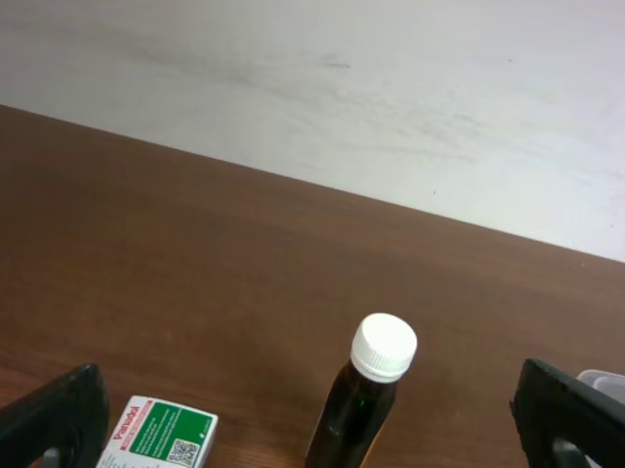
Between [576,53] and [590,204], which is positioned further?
[590,204]

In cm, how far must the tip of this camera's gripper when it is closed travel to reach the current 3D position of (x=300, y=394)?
22.5

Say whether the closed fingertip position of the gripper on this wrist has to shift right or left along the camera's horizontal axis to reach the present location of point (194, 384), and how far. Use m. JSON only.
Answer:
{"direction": "left", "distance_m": 0.081}

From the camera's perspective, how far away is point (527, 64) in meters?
0.53

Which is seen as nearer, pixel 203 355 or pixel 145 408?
pixel 145 408

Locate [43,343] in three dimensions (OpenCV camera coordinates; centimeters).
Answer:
(-18.5, 7.6, 29.0)

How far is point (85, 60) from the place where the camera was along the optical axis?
0.57 metres

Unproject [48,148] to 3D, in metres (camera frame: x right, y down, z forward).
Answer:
(-0.331, -0.107, 0.530)

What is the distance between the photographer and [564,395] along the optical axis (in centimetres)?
7.7

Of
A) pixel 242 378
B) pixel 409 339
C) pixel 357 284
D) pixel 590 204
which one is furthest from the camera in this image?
pixel 590 204

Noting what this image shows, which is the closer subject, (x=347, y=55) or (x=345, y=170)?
(x=347, y=55)

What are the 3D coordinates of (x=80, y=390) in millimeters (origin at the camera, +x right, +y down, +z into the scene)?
(-47, 32, 85)

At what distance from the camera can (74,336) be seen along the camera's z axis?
0.30 metres

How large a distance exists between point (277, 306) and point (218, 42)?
367 millimetres

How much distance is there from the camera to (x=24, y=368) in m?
0.27

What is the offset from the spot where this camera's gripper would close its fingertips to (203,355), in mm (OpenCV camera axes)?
(-80, 56, 218)

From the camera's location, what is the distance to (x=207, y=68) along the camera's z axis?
1.849ft

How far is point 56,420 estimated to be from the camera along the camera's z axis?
0.253 ft

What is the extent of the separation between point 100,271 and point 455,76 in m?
0.47

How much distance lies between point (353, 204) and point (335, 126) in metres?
0.11

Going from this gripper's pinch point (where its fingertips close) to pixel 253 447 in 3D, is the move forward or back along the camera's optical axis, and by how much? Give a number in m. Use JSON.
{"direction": "forward", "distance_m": 0.166}

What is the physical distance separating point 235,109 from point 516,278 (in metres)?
0.43

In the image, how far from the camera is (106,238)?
15.92 inches

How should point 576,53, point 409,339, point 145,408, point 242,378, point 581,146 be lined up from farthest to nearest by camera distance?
point 581,146, point 576,53, point 242,378, point 145,408, point 409,339

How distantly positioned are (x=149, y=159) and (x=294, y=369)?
38.3cm

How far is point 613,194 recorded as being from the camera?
0.59m

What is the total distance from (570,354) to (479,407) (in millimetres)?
156
